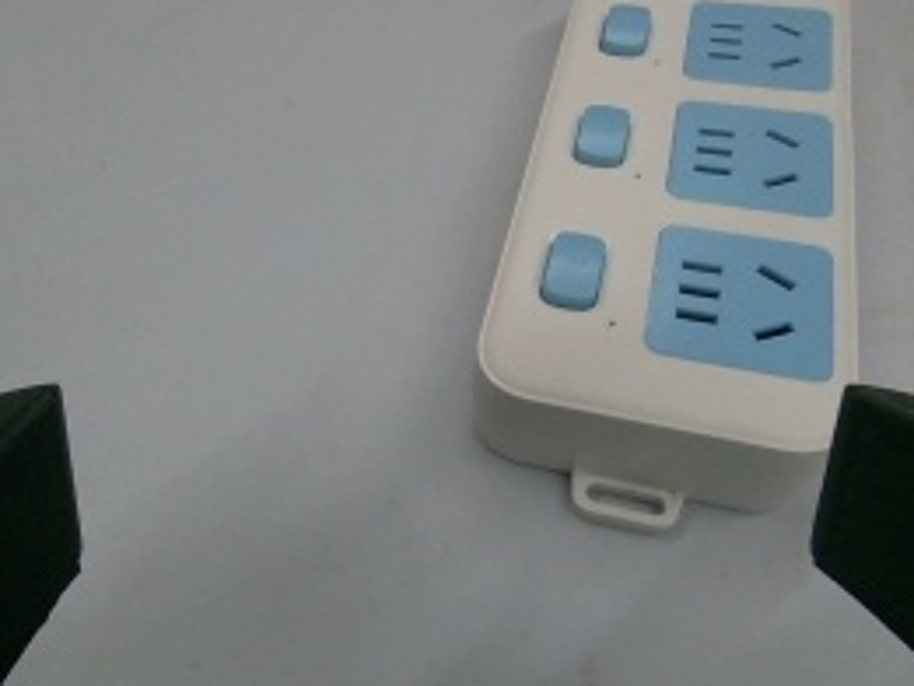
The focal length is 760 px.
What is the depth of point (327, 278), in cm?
20.0
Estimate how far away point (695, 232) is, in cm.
16.0
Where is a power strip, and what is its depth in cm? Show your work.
Location: (670, 344)
Endpoints: (502, 257), (852, 257)
Size in pixels = 852 - 502 = 350 px
Real size ≈ 7.1 cm
Depth = focal length × real size / size in pixels = 760 × 7.1 / 350 = 15.4 cm
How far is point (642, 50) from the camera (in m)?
0.193
